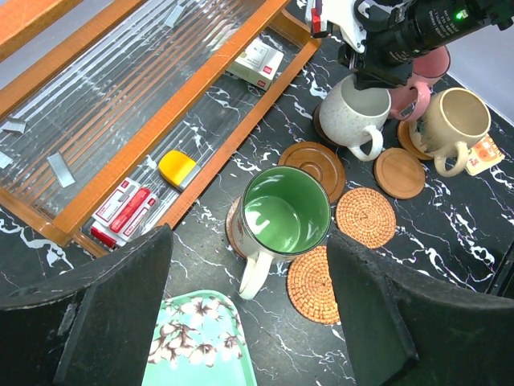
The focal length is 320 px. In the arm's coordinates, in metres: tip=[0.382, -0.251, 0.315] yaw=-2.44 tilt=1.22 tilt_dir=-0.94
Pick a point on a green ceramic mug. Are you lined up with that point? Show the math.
Green ceramic mug: at (283, 216)
Where the gripper would land if it went straight down: (209, 281)
Error right in the image ≈ 0.098 m
Error up in the image ≈ 0.088 m
Image right, in the arm's axes = (cos(yaw), sin(yaw)) = (cos(-2.44), sin(-2.44)) = (-0.764, -0.645)
Image up, in the arm's axes = (-sin(yaw), cos(yaw)) = (0.645, -0.764)
Move = error right × image right + error up × image up = 0.098 × (-0.764, -0.645) + 0.088 × (0.645, -0.764) = (-0.018, -0.130) m
Target = tip + move = (0.382, -0.251) + (-0.018, -0.130) = (0.364, -0.381) m
Distance to move = √((-0.018)² + (-0.130)²) = 0.131 m
Lined up (within 0.02 m)? 0.131 ≥ 0.02, so no
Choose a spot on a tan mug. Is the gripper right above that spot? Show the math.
Tan mug: at (442, 122)
Where the gripper would land if it went straight down: (209, 281)
Error right in the image ≈ 0.322 m
Error up in the image ≈ 0.221 m
Image right, in the arm's axes = (cos(yaw), sin(yaw)) = (cos(-2.44), sin(-2.44)) = (-0.764, -0.645)
Image up, in the arm's axes = (-sin(yaw), cos(yaw)) = (0.645, -0.764)
Move = error right × image right + error up × image up = 0.322 × (-0.764, -0.645) + 0.221 × (0.645, -0.764) = (-0.103, -0.377) m
Target = tip + move = (0.382, -0.251) + (-0.103, -0.377) = (0.279, -0.628) m
Distance to move = √((-0.103)² + (-0.377)²) = 0.391 m
Lined up (within 0.02 m)? 0.391 ≥ 0.02, so no
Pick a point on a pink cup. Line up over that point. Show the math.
Pink cup: at (430, 66)
Where the gripper would land if it went straight down: (209, 281)
Error right in the image ≈ 0.288 m
Error up in the image ≈ 0.287 m
Image right, in the arm's axes = (cos(yaw), sin(yaw)) = (cos(-2.44), sin(-2.44)) = (-0.764, -0.645)
Image up, in the arm's axes = (-sin(yaw), cos(yaw)) = (0.645, -0.764)
Move = error right × image right + error up × image up = 0.288 × (-0.764, -0.645) + 0.287 × (0.645, -0.764) = (-0.035, -0.405) m
Target = tip + move = (0.382, -0.251) + (-0.035, -0.405) = (0.347, -0.656) m
Distance to move = √((-0.035)² + (-0.405)²) = 0.407 m
Lined up before the move (within 0.02 m)? 0.407 ≥ 0.02, so no
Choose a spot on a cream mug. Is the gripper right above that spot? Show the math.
Cream mug: at (354, 114)
Where the gripper would land if it went straight down: (209, 281)
Error right in the image ≈ 0.182 m
Error up in the image ≈ 0.217 m
Image right, in the arm's axes = (cos(yaw), sin(yaw)) = (cos(-2.44), sin(-2.44)) = (-0.764, -0.645)
Image up, in the arm's axes = (-sin(yaw), cos(yaw)) = (0.645, -0.764)
Move = error right × image right + error up × image up = 0.182 × (-0.764, -0.645) + 0.217 × (0.645, -0.764) = (0.001, -0.283) m
Target = tip + move = (0.382, -0.251) + (0.001, -0.283) = (0.383, -0.534) m
Distance to move = √(0.001² + (-0.283)²) = 0.283 m
Lined up (within 0.02 m)? 0.283 ≥ 0.02, so no
